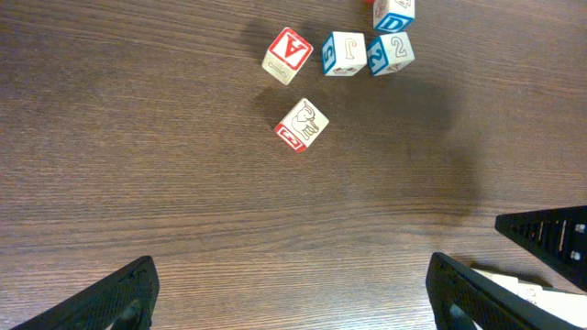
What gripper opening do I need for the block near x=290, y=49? 0.031 m or so.
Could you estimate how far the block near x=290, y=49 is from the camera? 0.249 m, roughly.
